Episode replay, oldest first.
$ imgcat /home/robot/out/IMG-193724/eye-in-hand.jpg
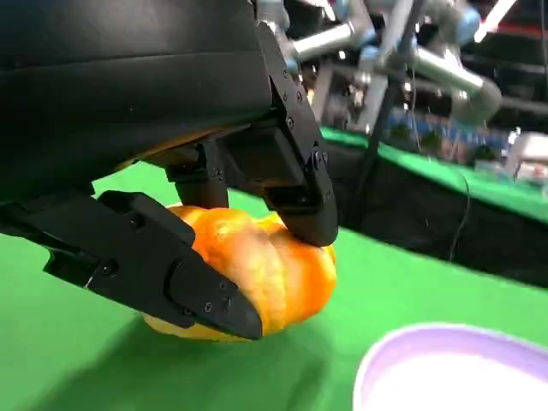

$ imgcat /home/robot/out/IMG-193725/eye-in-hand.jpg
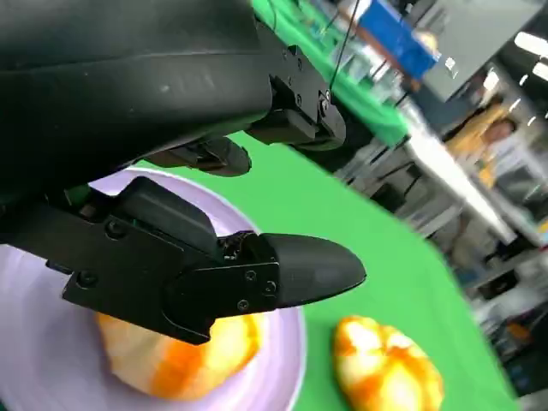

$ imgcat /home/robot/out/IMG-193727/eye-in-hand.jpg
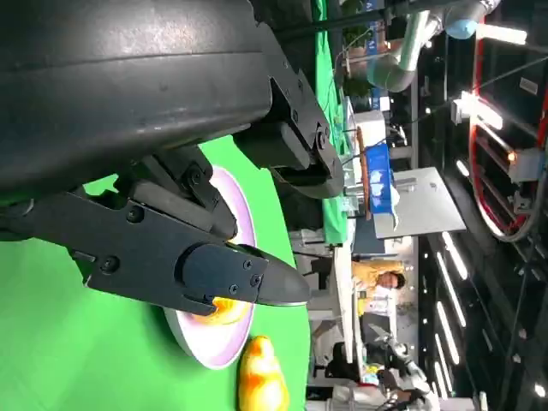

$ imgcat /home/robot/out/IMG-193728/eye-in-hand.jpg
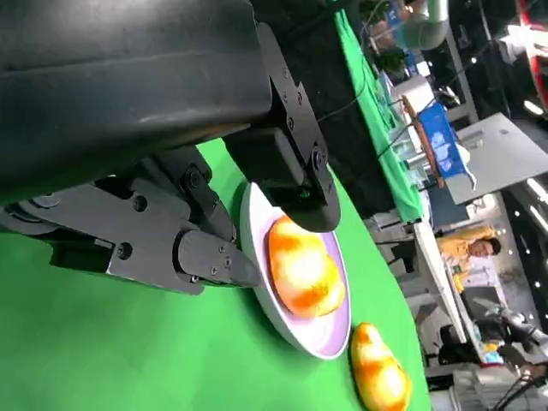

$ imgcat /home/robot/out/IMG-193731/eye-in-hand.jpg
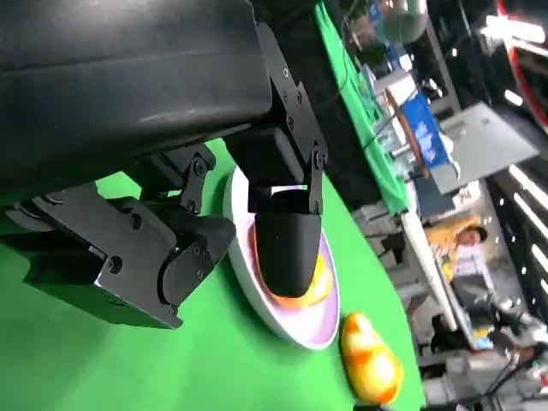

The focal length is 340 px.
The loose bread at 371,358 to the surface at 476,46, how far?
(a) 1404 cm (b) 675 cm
b
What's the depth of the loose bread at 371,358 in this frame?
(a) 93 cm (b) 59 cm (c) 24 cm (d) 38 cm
d
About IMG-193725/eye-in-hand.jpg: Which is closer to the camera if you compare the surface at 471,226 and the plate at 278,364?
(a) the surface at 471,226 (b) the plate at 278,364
b
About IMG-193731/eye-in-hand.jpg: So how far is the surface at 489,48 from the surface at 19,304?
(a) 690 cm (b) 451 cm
a
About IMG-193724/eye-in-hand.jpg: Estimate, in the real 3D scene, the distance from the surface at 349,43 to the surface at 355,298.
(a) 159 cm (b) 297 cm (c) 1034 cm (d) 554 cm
a
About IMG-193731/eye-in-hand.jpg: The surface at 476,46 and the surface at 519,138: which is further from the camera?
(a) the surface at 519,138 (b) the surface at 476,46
b
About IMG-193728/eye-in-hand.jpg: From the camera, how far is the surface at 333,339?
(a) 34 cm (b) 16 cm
a
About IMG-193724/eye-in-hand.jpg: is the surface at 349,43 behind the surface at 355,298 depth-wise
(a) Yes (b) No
a
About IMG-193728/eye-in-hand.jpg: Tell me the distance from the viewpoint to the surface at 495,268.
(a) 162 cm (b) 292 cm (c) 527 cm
c
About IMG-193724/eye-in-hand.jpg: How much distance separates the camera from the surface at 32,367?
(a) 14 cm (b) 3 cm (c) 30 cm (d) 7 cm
a
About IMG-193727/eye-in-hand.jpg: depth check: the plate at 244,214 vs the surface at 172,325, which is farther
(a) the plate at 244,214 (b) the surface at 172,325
a
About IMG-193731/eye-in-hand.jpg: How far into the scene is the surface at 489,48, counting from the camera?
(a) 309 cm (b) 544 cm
b
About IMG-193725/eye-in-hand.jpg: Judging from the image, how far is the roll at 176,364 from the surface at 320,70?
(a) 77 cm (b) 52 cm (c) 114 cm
a
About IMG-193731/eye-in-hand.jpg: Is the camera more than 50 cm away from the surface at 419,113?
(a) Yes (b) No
a
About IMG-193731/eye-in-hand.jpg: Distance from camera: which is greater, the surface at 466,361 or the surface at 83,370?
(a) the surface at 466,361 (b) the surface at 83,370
a
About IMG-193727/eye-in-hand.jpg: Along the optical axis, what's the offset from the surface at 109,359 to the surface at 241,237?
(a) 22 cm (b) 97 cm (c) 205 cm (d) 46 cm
a
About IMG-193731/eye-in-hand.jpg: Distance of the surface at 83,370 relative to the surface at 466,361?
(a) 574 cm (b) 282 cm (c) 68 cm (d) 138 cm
b
